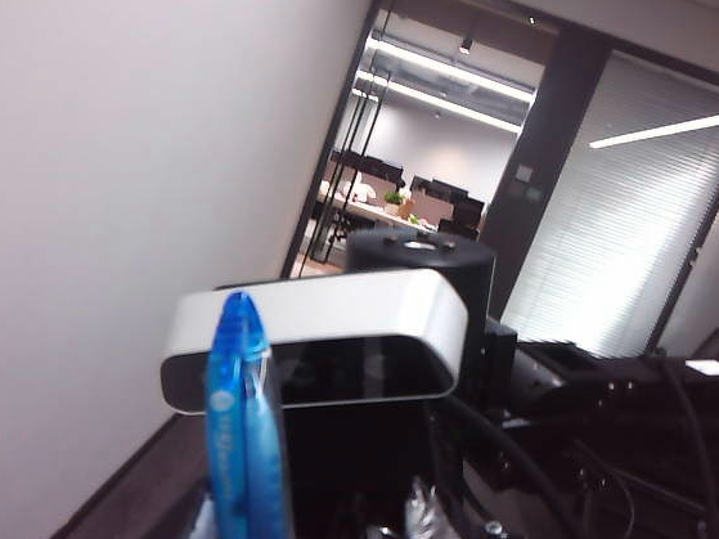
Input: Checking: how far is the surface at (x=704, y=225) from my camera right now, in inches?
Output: 111.7 inches.
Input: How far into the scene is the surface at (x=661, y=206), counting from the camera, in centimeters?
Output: 285.7 centimeters.
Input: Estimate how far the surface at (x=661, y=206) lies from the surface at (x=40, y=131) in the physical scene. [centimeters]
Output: 277.9 centimeters.
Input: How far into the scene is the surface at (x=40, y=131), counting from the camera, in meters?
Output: 0.894 meters.
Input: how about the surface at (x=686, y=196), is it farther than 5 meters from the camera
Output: No.
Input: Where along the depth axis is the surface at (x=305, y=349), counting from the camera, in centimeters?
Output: 13.9 centimeters.
